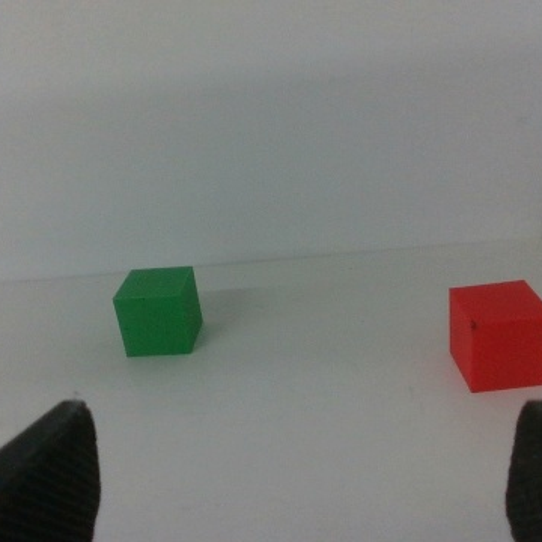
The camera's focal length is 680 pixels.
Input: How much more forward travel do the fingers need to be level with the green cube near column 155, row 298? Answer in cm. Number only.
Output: 36.1
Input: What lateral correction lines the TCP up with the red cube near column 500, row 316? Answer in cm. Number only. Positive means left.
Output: -13.5
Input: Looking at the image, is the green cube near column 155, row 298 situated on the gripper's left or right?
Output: left
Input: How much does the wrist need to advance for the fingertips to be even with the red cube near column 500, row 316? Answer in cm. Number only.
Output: 28.2
